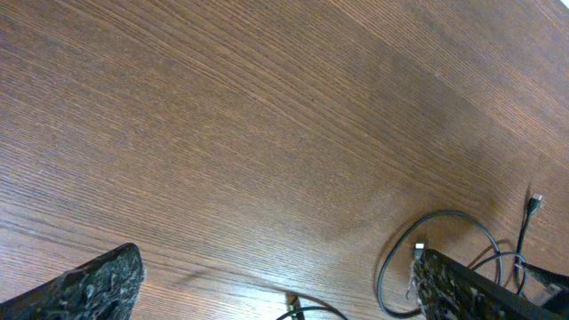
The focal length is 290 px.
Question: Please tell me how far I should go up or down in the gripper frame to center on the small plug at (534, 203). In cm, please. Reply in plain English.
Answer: The gripper should go 13.0 cm down.

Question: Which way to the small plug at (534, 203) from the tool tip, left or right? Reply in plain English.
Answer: Should be right.

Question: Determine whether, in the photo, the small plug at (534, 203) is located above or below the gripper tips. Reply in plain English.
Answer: The small plug at (534, 203) appears above the gripper tips in the photo.

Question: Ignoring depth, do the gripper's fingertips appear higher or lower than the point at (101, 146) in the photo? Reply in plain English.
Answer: The gripper's fingertips are lower in the photo.

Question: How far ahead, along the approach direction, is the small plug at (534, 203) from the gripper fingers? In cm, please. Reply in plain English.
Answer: That'd be 22.3 cm.

